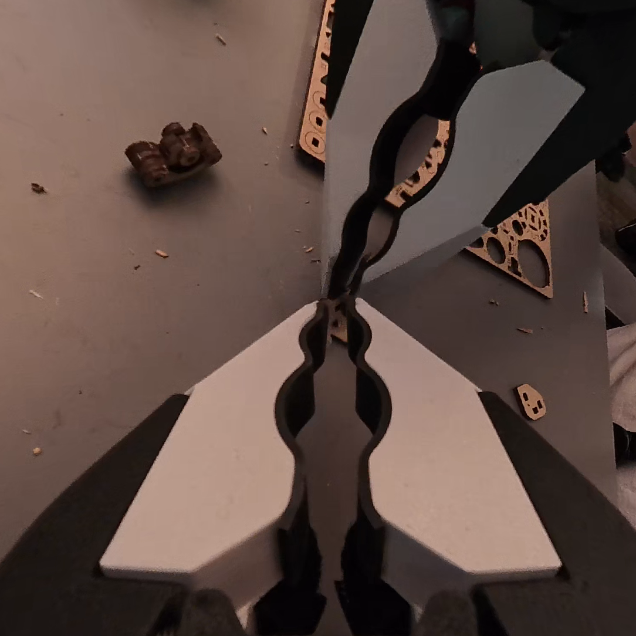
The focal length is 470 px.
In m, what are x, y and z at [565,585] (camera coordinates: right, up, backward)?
(0.033, -0.035, -0.059)

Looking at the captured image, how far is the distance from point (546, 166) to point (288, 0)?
0.575 feet

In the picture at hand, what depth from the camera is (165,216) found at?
0.551ft

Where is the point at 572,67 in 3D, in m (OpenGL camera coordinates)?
(0.063, 0.061, -0.118)

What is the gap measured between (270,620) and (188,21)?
224 millimetres

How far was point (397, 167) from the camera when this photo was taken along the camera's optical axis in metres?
0.18

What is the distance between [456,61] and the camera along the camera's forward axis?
0.14 meters

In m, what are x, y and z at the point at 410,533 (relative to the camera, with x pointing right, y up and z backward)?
(0.014, -0.031, -0.066)

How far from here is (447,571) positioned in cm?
6.1

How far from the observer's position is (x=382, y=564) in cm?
7.1

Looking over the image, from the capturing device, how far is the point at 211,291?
0.17 m

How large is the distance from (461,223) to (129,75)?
0.13 meters

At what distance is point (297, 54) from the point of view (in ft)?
0.76

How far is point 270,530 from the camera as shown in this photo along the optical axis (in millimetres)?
68

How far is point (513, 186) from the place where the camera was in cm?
13.2
